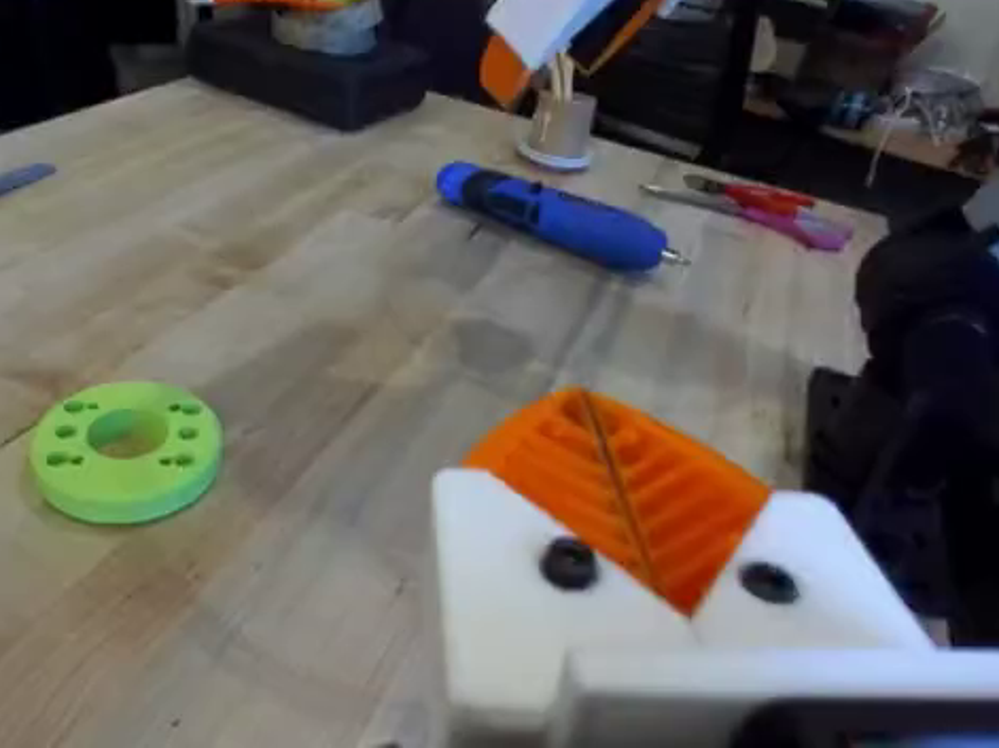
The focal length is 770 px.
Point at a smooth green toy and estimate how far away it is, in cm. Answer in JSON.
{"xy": [128, 443], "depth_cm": 39.7}
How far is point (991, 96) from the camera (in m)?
2.242
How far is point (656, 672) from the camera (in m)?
0.083
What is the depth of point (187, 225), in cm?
60.6
